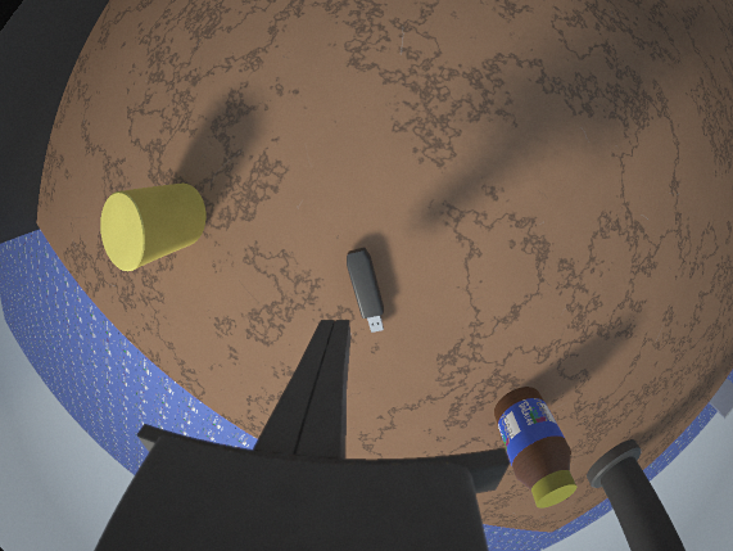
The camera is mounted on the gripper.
Q: I'd like the distance from the camera to the bottle at (535,446). I need it in centimeters. Reply in plain English.
A: The estimated depth of the bottle at (535,446) from the camera is 14.3 cm.
Q: What depth would a depth sensor at the camera report for the plug at (366,287) (centimeters)? Reply in plain English.
A: From the lens, the plug at (366,287) is about 16.9 cm away.
Q: Would you say the spot at pixel (628,212) is behind the cylinder at (150,224), depth-wise, from the camera's view?
A: Yes.
Q: Between the bottle at (535,446) and the cylinder at (150,224), what's the distance (centimeters)? Reply in plain English.
A: The straight-line distance between the bottle at (535,446) and the cylinder at (150,224) is 27.2 cm.
Q: Pick the nearer of the spot at pixel (99,355) and the spot at pixel (204,261). Reply in plain English.
A: Of the spot at pixel (99,355) and the spot at pixel (204,261), the camera is closer to the spot at pixel (204,261).
Q: Can you tell how far the spot at pixel (152,357) is from the camera (centimeters)? Reply in plain English.
A: The distance from the camera to the spot at pixel (152,357) comes out to 22.8 cm.
